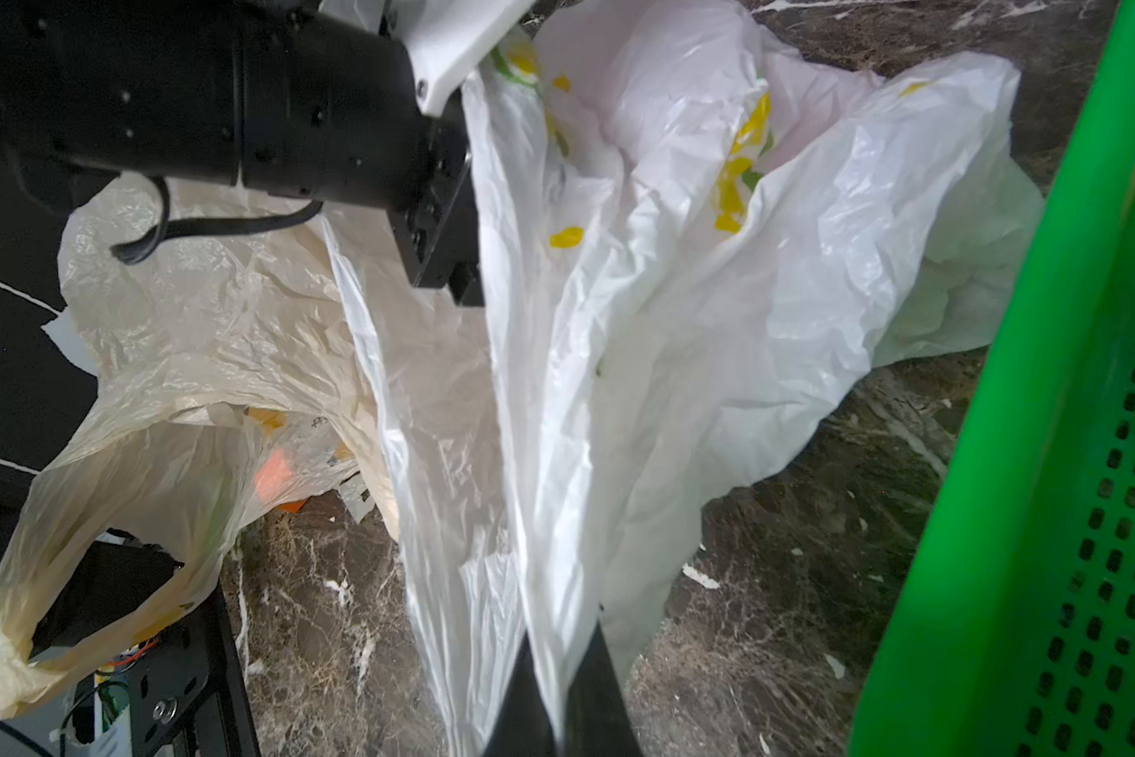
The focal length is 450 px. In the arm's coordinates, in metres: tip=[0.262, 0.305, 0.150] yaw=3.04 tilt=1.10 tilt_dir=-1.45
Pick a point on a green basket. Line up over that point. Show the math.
Green basket: pixel (1045, 651)
Going straight down, the gripper lands at: (580, 626)
Gap right in the picture ≈ 0.121 m
Gap up in the picture ≈ 0.002 m
Picture right, in the arm's axes = (cos(yaw), sin(yaw)) = (cos(3.04), sin(3.04)) = (-0.995, 0.101)
Picture up, in the arm's axes = (-sin(yaw), cos(yaw)) = (-0.101, -0.995)
Move = gap right × picture right + gap up × picture up = 0.121 × (-0.995, 0.101) + 0.002 × (-0.101, -0.995) = (-0.121, 0.010) m
Target = tip + move = (0.262, 0.305) + (-0.121, 0.010) = (0.141, 0.315) m
Length of the move = √((-0.121)² + 0.010²) = 0.121 m
Already lined up (within 0.02 m)? 0.121 ≥ 0.02, so no
